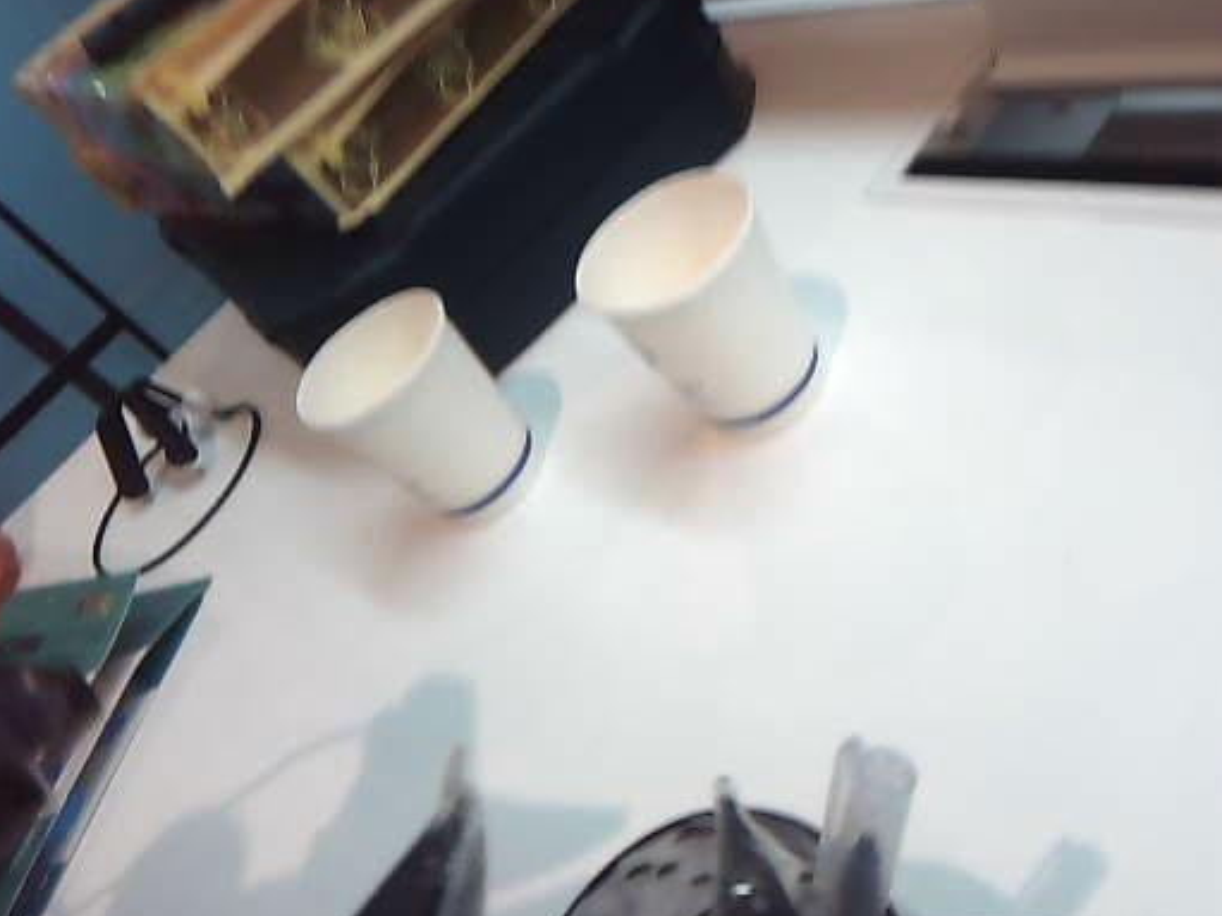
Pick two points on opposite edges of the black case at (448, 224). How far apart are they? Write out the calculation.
Physical size ≈ 27.4 cm
Edges: (264, 332), (731, 60)
Apparent size = √((731 - 264)² + (332 - 60)²) = 540 px
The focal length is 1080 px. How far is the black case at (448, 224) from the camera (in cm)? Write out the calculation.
Depth = focal length × physical size / apparent size = 1080 × 27.4 / 540 = 54.8 cm
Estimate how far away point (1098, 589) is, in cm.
31.0
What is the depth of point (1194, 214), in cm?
39.0
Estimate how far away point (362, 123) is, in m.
0.527
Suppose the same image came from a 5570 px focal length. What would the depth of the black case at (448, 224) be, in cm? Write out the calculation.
Depth = focal length × physical size / apparent size = 5570 × 27.4 / 540 = 282.6 cm
